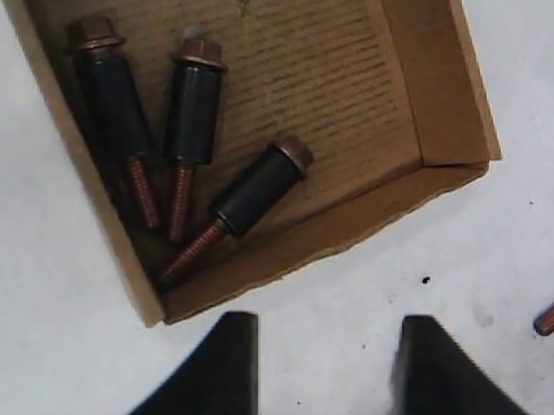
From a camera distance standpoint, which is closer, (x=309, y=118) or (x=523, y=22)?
(x=309, y=118)

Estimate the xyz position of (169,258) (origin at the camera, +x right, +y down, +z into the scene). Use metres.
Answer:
(-0.041, 0.019, 0.248)

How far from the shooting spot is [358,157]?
0.280 m

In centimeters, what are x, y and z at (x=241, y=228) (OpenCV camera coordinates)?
(-1.3, 0.8, 24.7)

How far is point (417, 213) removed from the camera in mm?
298

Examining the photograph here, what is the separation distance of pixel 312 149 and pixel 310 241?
0.146 ft

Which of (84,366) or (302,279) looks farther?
(302,279)

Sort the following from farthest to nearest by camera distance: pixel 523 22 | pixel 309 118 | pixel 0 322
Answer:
pixel 523 22 > pixel 309 118 > pixel 0 322

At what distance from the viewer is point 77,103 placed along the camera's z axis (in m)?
0.234

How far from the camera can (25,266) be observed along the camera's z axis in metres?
0.234

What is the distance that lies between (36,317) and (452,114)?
18.0cm

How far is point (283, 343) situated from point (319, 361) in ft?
0.065

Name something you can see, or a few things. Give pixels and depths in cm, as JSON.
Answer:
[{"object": "cardboard box", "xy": [439, 62], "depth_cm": 26.3}]

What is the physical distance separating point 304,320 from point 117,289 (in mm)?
80

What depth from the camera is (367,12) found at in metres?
0.279

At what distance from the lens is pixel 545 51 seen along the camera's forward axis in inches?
12.77

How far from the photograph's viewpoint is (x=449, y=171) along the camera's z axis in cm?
27.4

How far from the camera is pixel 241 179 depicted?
0.250 metres
